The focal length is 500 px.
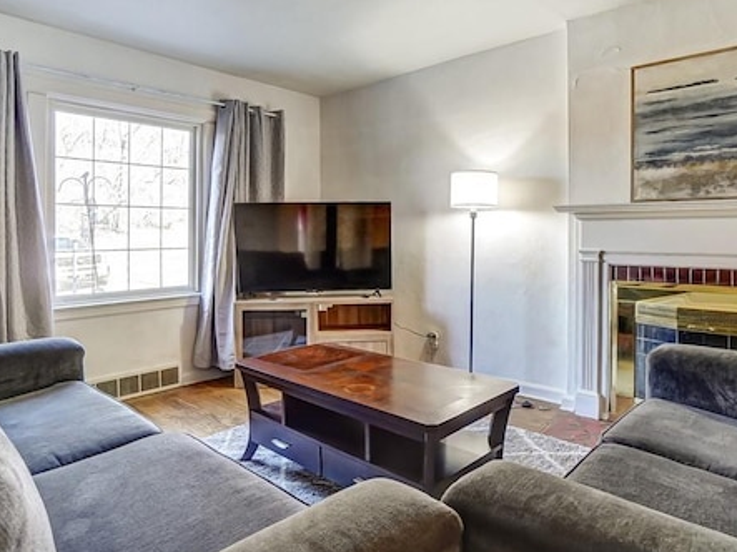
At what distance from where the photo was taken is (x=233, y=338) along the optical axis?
147 inches

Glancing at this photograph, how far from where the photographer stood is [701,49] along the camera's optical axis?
8.10 ft

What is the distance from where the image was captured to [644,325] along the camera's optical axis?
8.85ft

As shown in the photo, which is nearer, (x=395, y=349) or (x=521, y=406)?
(x=521, y=406)

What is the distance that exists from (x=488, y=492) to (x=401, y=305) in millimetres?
3139

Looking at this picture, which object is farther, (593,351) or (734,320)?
(593,351)

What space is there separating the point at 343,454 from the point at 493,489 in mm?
1113

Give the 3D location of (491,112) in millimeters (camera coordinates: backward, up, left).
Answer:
(-3390, 1134, -853)

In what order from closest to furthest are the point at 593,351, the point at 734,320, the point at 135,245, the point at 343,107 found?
the point at 734,320, the point at 593,351, the point at 135,245, the point at 343,107

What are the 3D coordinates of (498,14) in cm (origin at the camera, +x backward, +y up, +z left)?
(-282, 152, -75)

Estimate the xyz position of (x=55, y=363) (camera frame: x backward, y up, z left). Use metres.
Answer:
(-2.10, -0.36, 1.29)

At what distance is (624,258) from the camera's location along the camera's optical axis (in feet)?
9.07

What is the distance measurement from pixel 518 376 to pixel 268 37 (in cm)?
275

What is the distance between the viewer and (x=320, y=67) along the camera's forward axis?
3691 mm

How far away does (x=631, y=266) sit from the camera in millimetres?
2751

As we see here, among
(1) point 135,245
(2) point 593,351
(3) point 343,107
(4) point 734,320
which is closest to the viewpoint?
(4) point 734,320

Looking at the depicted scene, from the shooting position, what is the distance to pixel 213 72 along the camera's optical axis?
3755mm

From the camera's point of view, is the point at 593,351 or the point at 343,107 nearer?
the point at 593,351

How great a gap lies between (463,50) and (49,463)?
3.25m

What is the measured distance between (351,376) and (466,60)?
248 cm

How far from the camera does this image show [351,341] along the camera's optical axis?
373cm

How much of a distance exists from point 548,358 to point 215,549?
8.61 ft

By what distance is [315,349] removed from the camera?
2677mm
